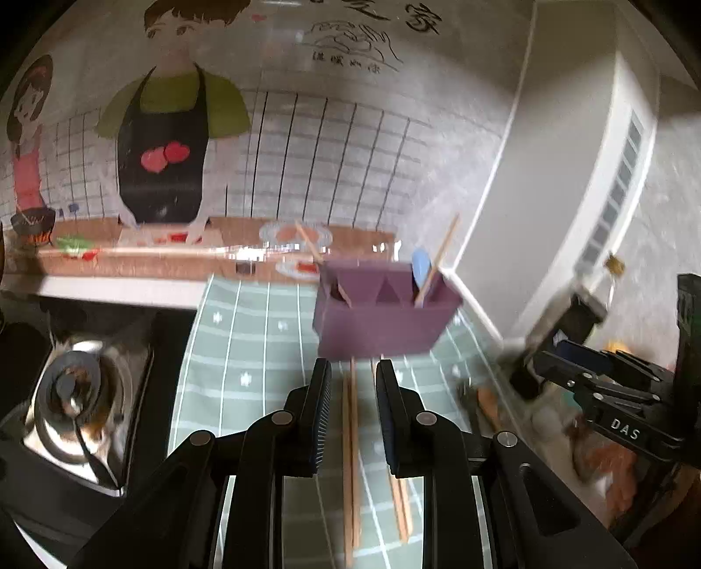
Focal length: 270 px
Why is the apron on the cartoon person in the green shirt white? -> It isn't white; it's black.
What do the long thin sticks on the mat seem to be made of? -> Wood or bamboo.
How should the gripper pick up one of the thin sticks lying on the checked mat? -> Grip it gently across its narrow width.
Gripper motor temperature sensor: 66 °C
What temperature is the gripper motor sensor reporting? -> 66 °C
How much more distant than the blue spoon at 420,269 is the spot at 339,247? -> Roughly 69 millimeters farther from the camera.
